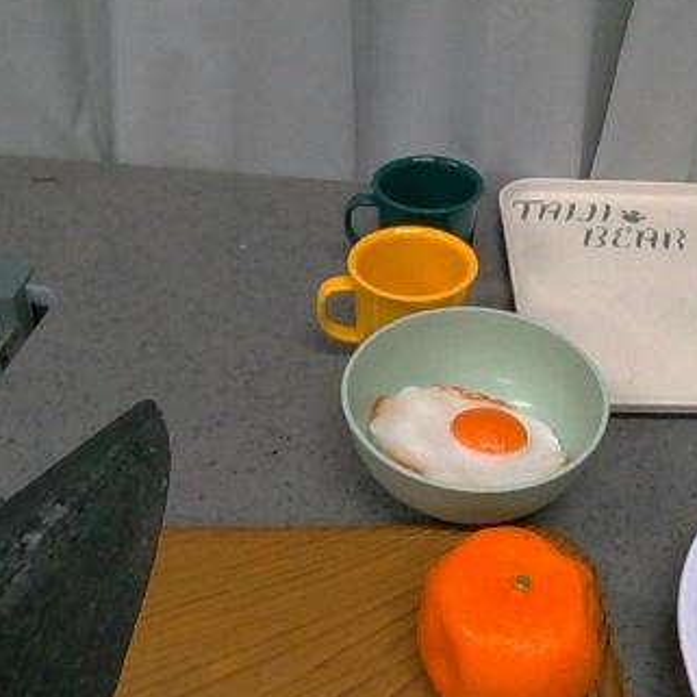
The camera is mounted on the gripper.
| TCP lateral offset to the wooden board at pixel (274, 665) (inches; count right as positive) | -3.1 |
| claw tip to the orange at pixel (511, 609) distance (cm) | 24.3 |
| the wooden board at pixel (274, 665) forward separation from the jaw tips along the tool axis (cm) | 14.8 |
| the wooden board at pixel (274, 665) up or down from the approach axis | down |
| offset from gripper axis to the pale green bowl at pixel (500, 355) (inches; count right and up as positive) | 0.9, -8.6 |
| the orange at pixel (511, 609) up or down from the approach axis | down |
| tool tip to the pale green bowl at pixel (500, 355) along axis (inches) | 12.8 |
